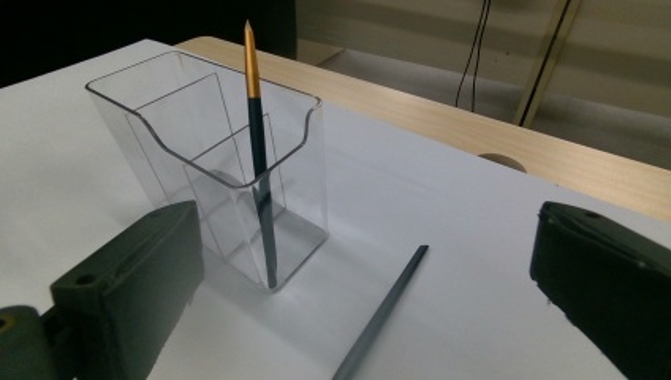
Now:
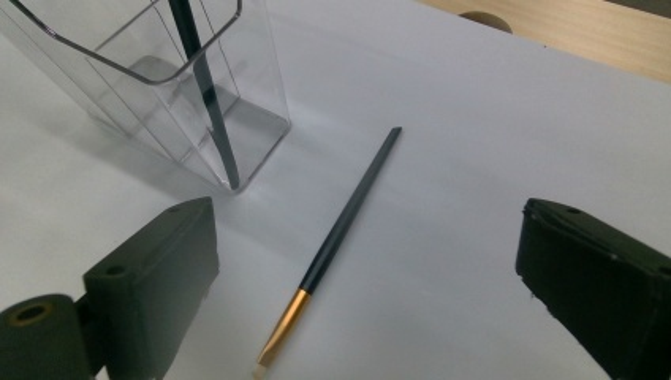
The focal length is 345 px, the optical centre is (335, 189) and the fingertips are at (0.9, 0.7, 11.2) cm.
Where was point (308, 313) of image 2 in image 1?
out of view
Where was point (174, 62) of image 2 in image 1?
[237, 177]
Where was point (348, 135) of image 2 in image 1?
[379, 248]
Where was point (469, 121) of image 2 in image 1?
[491, 244]
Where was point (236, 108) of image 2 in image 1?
[282, 216]
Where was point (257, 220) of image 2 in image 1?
[289, 320]
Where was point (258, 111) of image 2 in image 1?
[300, 221]
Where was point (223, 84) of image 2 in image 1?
[274, 195]
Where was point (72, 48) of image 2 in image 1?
[175, 157]
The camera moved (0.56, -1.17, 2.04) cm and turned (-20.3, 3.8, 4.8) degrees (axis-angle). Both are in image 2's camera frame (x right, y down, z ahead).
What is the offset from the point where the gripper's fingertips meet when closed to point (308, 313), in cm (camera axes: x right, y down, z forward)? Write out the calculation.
Match in image 1: out of view, so can't triangulate
Depth ~ 16.0 cm
Right of the camera = (x - centre x) * depth / focal length = (308 - 335) * 16.0 / 345 = -1.3 cm
Down from the camera = (y - centre y) * depth / focal length = (313 - 189) * 16.0 / 345 = 5.8 cm
Offset = (right, down, depth) - fingertips = (-1.3, 5.8, 16.0) - (0.9, 0.7, 11.2) = (-2.2, 5.1, 4.8) cm
Is that point where the fingertips would close? no
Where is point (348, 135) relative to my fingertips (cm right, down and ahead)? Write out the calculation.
Match in image 1: (379, 248)
Lens distortion: small
Without the rotation = (379, 248) rotated by (20.3, -3.8, -4.8) degrees = (355, 122)
Shift in y = 122 - 135 = -13 px
Pixels from centre = 122 - 189 = -67 px
Depth = (focal length * move down - pixels from centre * move ahead) / shift = (345 * (-1.17) - (-67) * 2.04) / (-13) = (-403.65 - (-136.68)) / (-13) = -266.97 / (-13) = 20.5 cm
Right of the camera = (x - centre x) * depth / focal length = (348 - 335) * 20.5 / 345 = 0.8 cm
Down from the camera = (y - centre y) * depth / focal length = (135 - 189) * 20.5 / 345 = -3.2 cm
Offset = (right, down, depth) - fingertips = (0.8, -3.2, 20.5) - (0.9, 0.7, 11.2) = (-0.1, -3.9, 9.3) cm
Is that point where the fingertips would close? no
